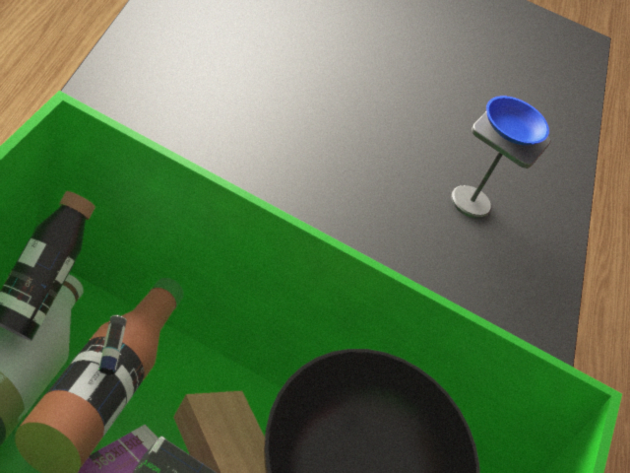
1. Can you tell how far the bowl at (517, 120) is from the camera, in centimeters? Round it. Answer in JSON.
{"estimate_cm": 144}
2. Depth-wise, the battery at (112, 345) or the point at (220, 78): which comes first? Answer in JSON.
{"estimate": "battery at (112, 345)"}
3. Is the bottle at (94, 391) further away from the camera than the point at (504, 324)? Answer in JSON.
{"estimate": false}
